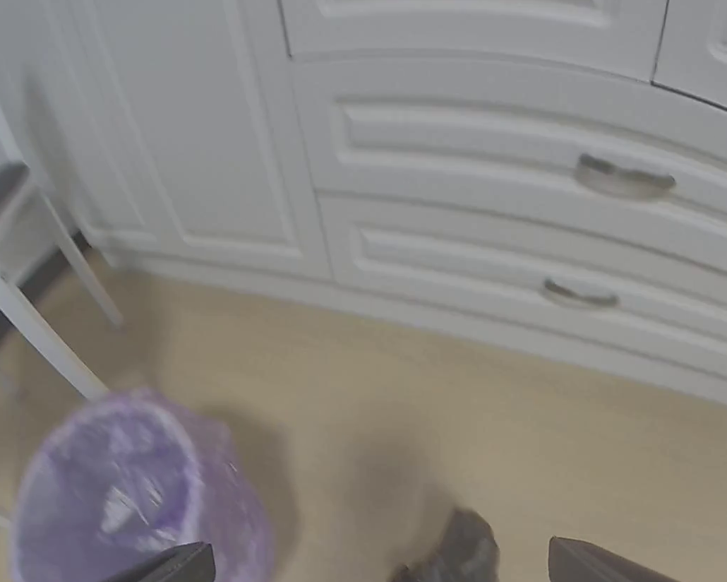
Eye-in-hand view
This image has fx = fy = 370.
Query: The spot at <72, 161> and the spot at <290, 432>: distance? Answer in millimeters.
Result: I'd say 791 millimeters.
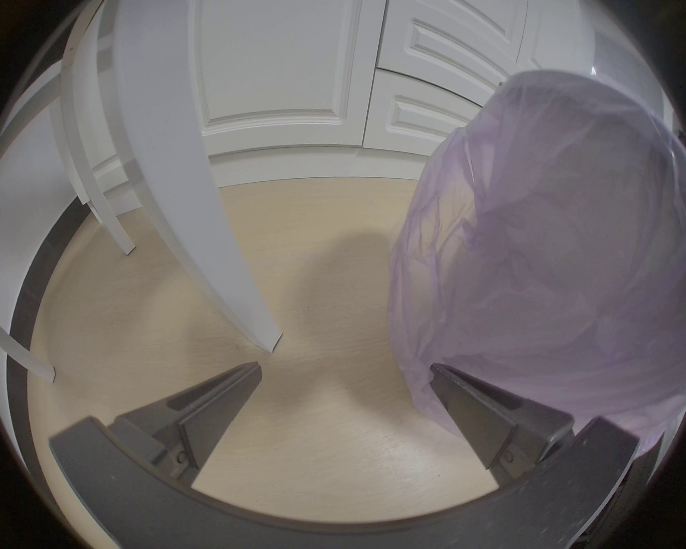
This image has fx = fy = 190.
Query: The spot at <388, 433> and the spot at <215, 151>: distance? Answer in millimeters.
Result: I'd say 548 millimeters.
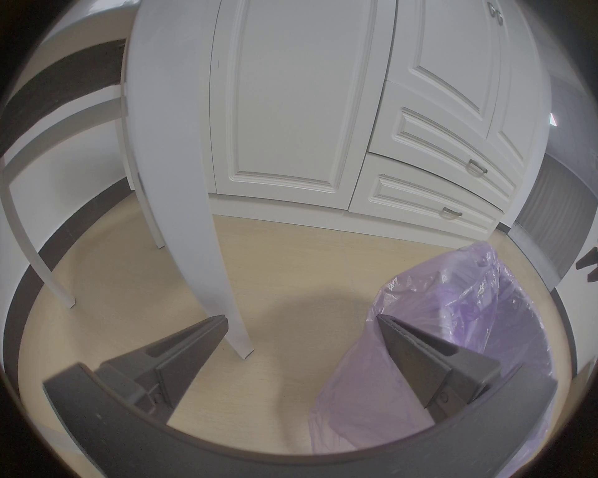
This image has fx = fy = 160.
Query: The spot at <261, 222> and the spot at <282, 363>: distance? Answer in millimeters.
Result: I'd say 398 millimeters.
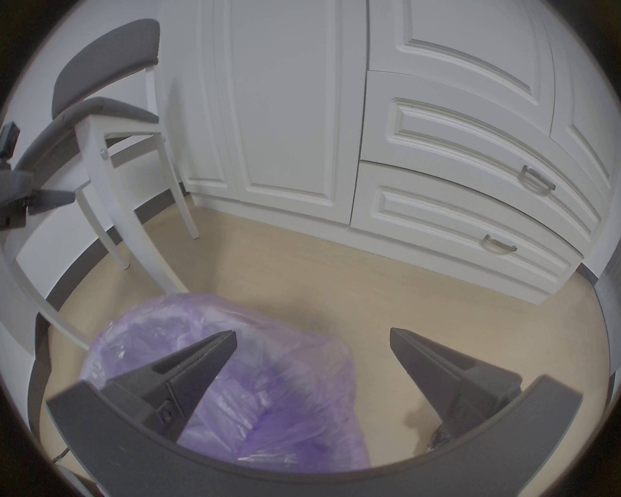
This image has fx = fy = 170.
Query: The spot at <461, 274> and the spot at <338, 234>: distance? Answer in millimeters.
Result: I'd say 395 millimeters.
